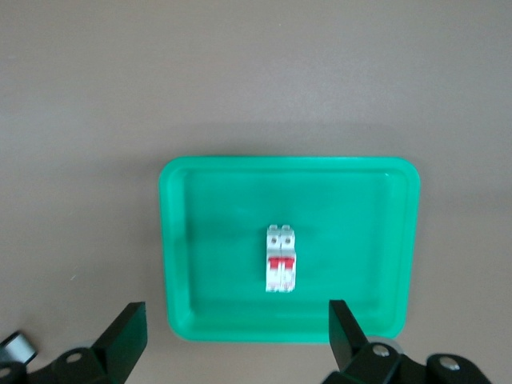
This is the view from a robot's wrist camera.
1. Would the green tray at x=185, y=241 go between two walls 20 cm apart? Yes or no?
No.
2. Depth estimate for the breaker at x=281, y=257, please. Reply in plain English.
Depth: 37.3 cm.
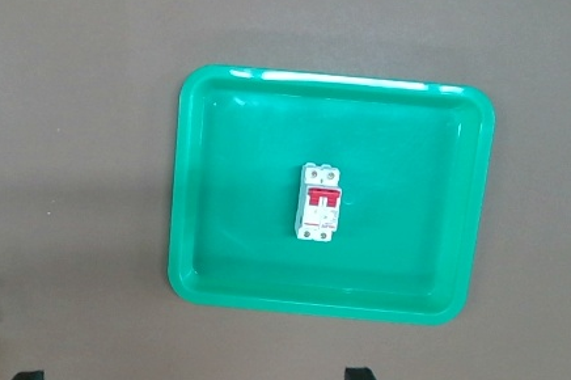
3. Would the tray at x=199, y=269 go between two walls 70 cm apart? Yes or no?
Yes.
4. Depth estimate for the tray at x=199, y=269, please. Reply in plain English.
Depth: 59.2 cm.
